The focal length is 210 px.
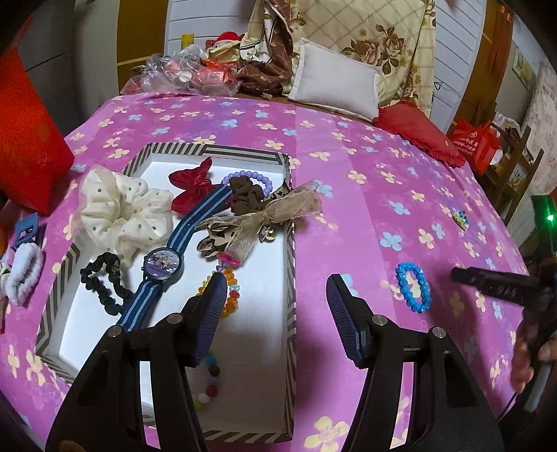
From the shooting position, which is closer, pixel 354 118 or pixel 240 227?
pixel 240 227

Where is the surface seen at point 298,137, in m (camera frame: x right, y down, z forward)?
(0.050, -0.196, 0.435)

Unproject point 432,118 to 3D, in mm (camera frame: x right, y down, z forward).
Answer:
(992, -691, 957)

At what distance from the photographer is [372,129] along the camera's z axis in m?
0.604

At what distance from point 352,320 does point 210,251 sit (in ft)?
0.512

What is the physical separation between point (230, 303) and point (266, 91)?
0.817 m

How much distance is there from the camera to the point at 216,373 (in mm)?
137

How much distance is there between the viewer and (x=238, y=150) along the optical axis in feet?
0.974

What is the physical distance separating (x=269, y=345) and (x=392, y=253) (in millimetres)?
198

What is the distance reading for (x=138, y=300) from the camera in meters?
0.147

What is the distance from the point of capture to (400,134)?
0.634 metres

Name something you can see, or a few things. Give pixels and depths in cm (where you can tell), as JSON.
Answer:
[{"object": "striped-rim box", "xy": [289, 223], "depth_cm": 21.5}, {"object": "blue bead bracelet", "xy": [413, 287]}, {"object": "amber bead bracelet", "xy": [232, 296]}, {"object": "cream scrunchie", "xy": [122, 212], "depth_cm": 18.7}, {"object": "plastic bag", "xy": [181, 73], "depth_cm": 63.8}, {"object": "blue striped watch", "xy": [164, 264], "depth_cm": 18.1}]

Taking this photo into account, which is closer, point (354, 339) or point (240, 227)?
point (354, 339)

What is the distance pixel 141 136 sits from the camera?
36.6 cm

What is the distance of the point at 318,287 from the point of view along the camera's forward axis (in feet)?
0.689

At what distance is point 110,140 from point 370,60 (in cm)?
113.1

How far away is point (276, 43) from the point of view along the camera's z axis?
64.4cm

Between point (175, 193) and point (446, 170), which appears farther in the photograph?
point (446, 170)
